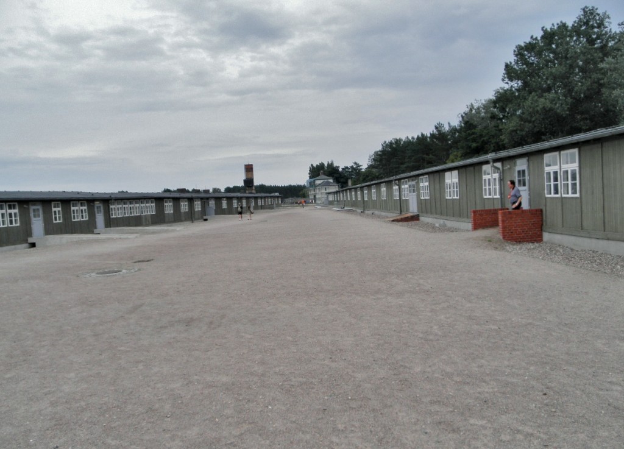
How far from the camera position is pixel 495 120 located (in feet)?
198

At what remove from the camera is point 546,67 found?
47.5 meters

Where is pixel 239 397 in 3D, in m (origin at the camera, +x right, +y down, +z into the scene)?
(-0.67, 1.60, 4.43)

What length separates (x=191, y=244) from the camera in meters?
21.2

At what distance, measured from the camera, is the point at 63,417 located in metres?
4.18

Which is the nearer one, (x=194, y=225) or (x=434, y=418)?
(x=434, y=418)

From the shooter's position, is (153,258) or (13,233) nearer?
(153,258)

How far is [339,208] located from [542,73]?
115ft

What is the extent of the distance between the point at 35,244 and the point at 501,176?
25.9 m

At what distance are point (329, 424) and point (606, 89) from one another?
45451 millimetres

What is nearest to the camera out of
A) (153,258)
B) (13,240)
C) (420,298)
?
(420,298)

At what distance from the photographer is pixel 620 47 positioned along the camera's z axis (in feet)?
127

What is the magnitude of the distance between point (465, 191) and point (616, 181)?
428 inches

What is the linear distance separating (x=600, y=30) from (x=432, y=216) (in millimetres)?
32974

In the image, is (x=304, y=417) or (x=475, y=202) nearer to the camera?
(x=304, y=417)

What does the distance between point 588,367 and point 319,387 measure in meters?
2.73

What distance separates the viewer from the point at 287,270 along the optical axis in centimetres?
1192

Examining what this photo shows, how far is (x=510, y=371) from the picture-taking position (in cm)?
476

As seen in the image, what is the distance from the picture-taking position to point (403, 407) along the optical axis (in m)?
4.10

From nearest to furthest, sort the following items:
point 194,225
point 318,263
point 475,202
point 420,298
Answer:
1. point 420,298
2. point 318,263
3. point 475,202
4. point 194,225

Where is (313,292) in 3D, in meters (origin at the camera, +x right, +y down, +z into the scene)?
(0.03, 1.28, 8.98)

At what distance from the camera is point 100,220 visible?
36.2 meters

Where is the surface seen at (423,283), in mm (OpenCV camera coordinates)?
(2166, 1145, 9297)
